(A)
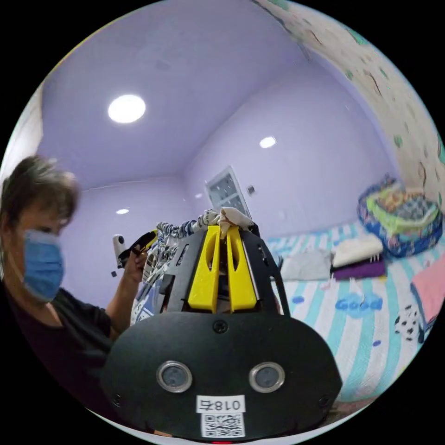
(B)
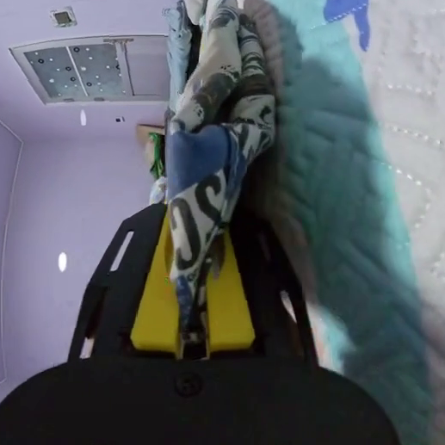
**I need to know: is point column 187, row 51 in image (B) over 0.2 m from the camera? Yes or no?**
Yes

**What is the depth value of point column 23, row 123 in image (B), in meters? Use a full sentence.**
Along the camera's viewing axis, point column 23, row 123 in image (B) is 2.17 m out.

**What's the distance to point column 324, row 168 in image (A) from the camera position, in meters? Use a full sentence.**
The distance between the lens and point column 324, row 168 in image (A) is 1.19 m.

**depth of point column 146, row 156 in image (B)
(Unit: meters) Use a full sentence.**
Point column 146, row 156 in image (B) is at a depth of 2.80 m.

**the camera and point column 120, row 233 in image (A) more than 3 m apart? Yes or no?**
No

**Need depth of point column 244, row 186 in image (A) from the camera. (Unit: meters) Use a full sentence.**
From the lens, point column 244, row 186 in image (A) is about 2.09 m away.

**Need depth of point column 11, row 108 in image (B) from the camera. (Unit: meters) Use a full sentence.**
Point column 11, row 108 in image (B) sits 1.85 m from the camera.

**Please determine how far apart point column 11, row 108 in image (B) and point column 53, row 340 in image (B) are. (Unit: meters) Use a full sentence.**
Point column 53, row 340 in image (B) lies at a distance from point column 11, row 108 in image (B) of about 2.73 m.

